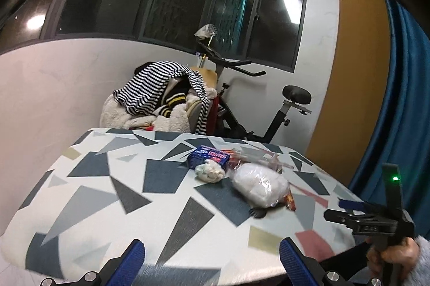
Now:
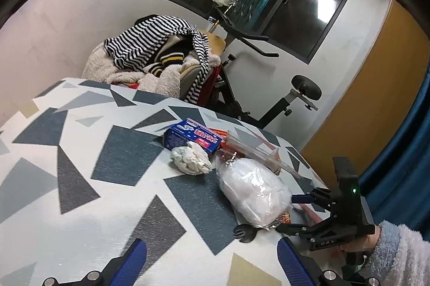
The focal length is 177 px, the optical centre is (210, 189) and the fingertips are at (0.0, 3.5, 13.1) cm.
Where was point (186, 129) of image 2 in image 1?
[202, 152]
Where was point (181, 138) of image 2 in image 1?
[199, 159]
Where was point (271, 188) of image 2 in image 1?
[269, 177]
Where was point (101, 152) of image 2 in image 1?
[144, 176]
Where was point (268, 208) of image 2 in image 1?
[269, 190]
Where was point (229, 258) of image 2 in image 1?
[247, 228]
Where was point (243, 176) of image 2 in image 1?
[247, 173]
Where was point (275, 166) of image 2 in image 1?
[276, 166]
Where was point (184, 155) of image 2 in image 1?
[204, 169]
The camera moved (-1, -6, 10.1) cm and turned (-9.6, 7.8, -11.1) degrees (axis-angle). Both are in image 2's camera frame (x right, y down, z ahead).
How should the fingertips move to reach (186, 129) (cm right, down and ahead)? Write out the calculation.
Match in image 1: (202, 152)
Lens distortion: too large to triangulate
Depth by eye ≈ 29.6 cm
Right of the camera ≈ -4.2 cm
Down from the camera ≈ -10.6 cm
Offset = (right, down, depth) − fingertips = (-4.2, -10.6, 29.6) − (0.0, 3.5, 13.1) = (-4.2, -14.1, 16.5) cm
Between the fingers? no
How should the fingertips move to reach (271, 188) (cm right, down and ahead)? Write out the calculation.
Match in image 1: (269, 177)
Lens distortion: small
Corrected for the turn = (269, 177) rotated by (9.6, -7.8, 11.1) degrees = (248, 157)
Shift in y = 157 − 188 = -31 px
Pixels from centre = 157 − 189 = -32 px
Depth = (focal length × move down − pixels from centre × move ahead) / shift = (177 × (-6) − (-32) × 10.1) / (-31) = (-1062 − (-323.2)) / (-31) = -738.8 / (-31) = 23.8 cm
Right of the camera ≈ 8.6 cm
Down from the camera ≈ -0.2 cm
Offset = (right, down, depth) − fingertips = (8.6, -0.2, 23.8) − (0.0, 3.5, 13.1) = (8.6, -3.7, 10.7) cm
Between the fingers? no
